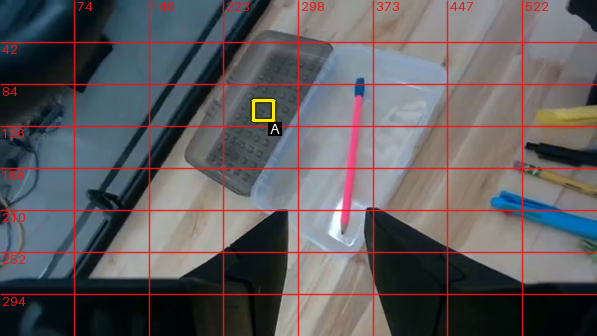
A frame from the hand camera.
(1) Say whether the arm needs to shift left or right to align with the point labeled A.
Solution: left
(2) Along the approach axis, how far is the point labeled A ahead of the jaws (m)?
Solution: 0.321 m
